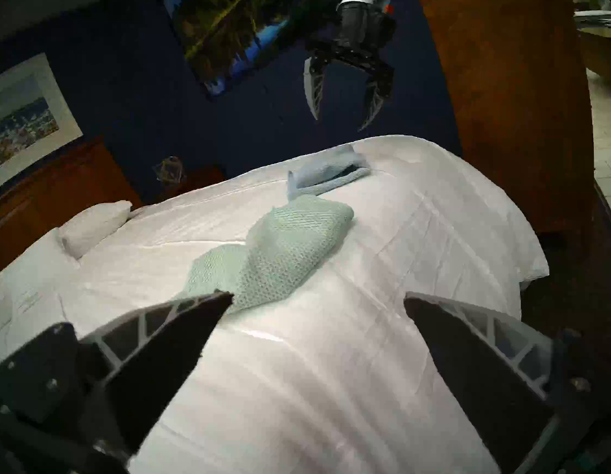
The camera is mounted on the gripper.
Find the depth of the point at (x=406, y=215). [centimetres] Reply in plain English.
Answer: The depth of the point at (x=406, y=215) is 37.0cm.
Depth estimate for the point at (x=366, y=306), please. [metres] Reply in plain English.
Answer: The point at (x=366, y=306) has a depth from the camera of 0.271m.
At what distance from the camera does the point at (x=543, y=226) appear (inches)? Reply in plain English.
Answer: The point at (x=543, y=226) is at a depth of 36.0in.
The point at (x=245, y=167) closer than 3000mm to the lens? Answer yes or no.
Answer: Yes.
